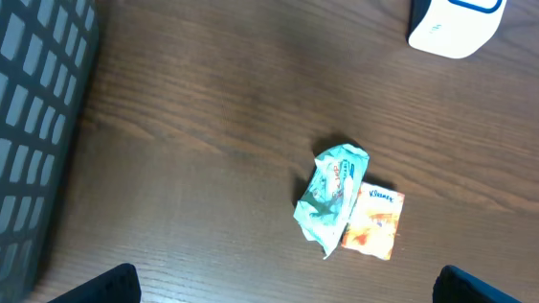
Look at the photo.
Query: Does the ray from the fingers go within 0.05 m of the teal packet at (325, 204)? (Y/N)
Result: N
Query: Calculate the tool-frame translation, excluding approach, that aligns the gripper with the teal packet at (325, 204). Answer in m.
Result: right 0.042 and down 0.097
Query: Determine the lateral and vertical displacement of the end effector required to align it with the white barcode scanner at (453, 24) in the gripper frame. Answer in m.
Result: right 0.195 and up 0.070
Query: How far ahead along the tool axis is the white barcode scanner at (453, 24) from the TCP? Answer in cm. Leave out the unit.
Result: 32.6
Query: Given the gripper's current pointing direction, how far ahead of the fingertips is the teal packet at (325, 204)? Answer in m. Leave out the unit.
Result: 0.202
